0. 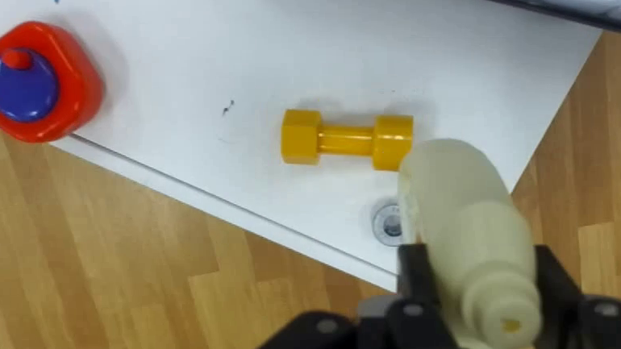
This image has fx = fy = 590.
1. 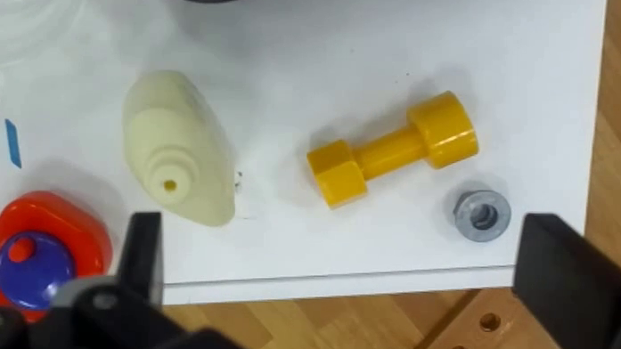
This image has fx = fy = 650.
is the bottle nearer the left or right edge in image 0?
right
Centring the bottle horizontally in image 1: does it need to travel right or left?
right
